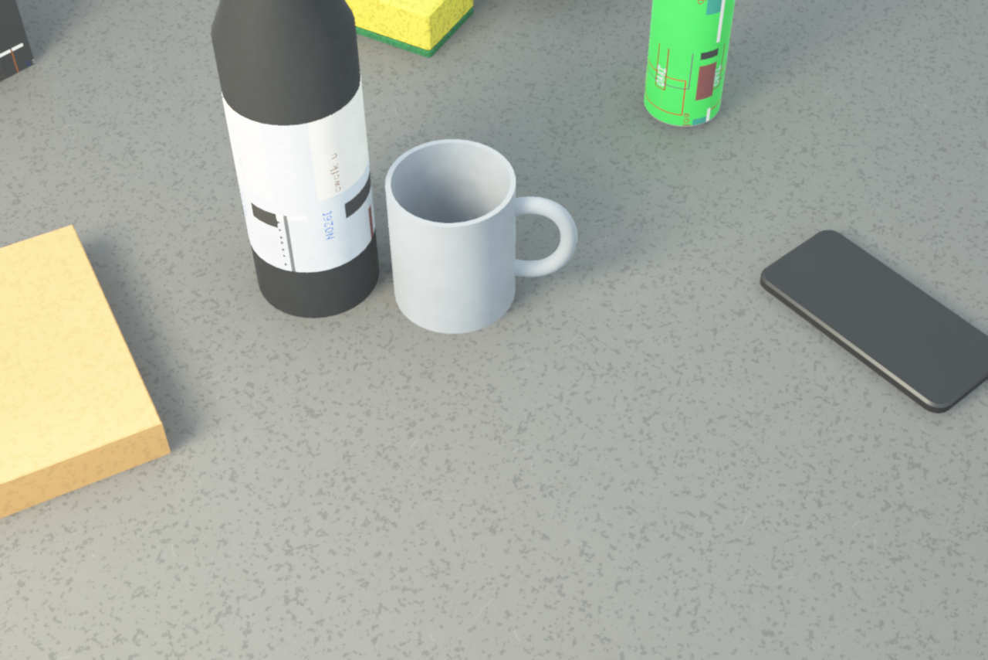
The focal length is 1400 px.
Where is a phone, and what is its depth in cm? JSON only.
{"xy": [881, 319], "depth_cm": 83.7}
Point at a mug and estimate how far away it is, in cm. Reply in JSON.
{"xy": [463, 256], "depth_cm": 79.6}
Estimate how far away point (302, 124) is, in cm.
74.2
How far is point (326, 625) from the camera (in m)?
0.711
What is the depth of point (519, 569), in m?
0.733
